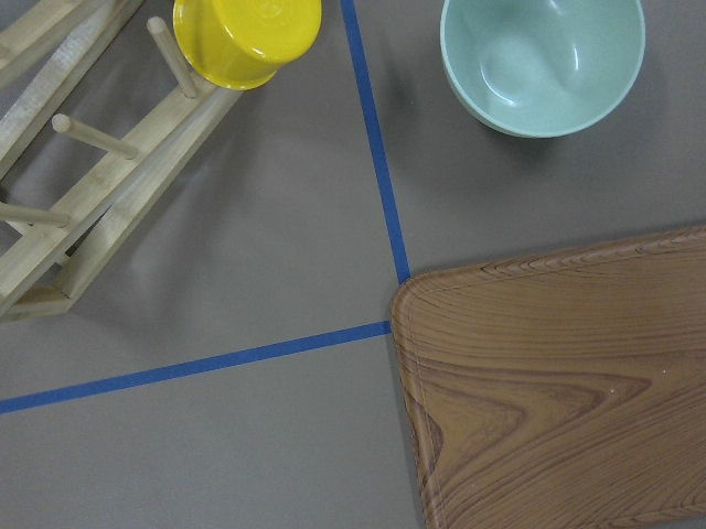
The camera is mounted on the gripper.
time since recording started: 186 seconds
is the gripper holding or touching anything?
no gripper in view
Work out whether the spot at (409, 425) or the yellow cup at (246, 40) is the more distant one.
spot at (409, 425)
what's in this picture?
a gray surface marked with blue lines, with a wooden rack, a yellow cup, a pale green bowl and a brown wood-grain tray on it.
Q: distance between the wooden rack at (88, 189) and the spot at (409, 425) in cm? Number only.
27.7
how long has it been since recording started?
186 seconds
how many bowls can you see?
just one
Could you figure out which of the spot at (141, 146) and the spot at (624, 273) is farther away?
spot at (624, 273)
